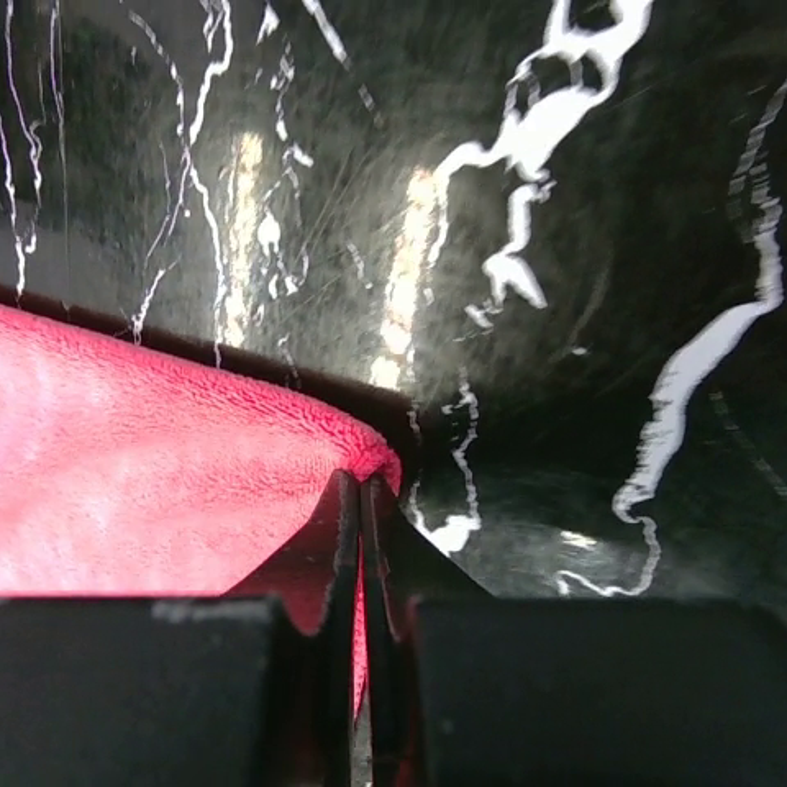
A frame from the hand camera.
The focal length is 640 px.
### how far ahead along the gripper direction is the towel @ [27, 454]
4.6cm.

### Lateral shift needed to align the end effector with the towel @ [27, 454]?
11.5cm to the left.

